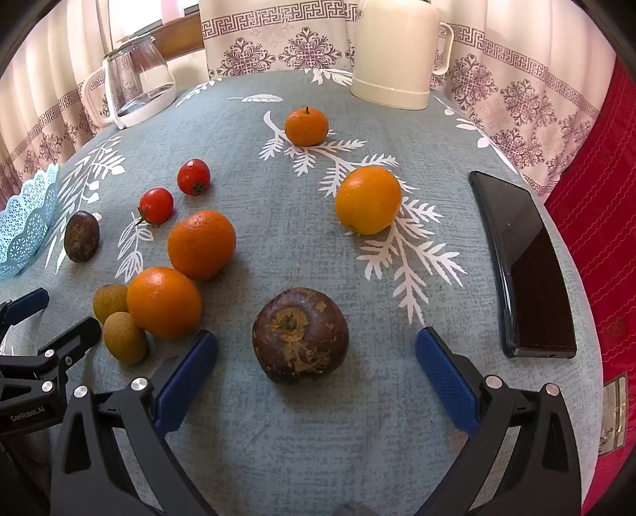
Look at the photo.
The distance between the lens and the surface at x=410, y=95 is 0.267 m.
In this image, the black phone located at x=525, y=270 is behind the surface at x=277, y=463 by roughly 0.045 m.
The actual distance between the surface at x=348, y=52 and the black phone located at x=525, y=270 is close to 0.541 m.
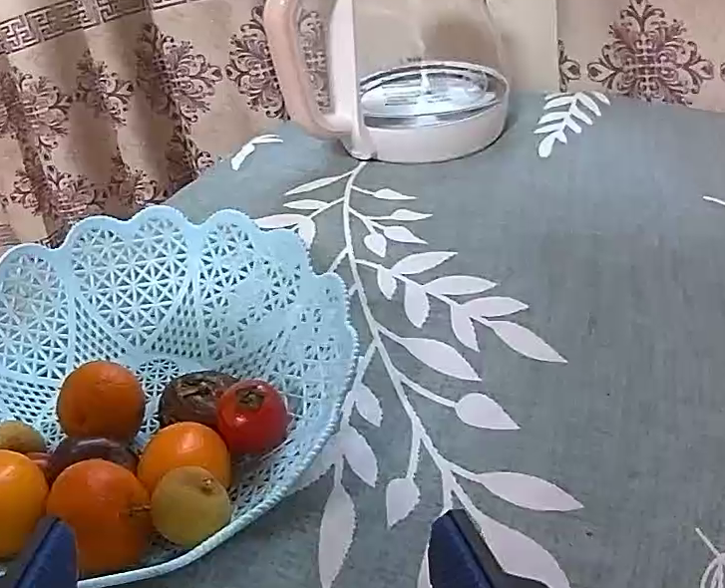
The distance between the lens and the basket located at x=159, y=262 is 0.315 m.
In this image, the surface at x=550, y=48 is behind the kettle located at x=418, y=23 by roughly 0.148 m.
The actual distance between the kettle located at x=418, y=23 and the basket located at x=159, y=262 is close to 0.283 m.
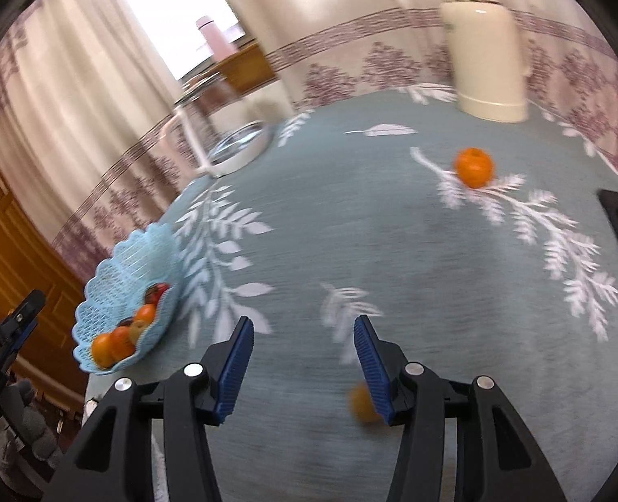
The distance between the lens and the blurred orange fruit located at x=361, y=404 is 0.110 m.
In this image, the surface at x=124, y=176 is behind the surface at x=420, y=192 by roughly 0.465 m.
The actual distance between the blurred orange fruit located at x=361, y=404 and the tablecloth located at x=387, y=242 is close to 0.127 m.
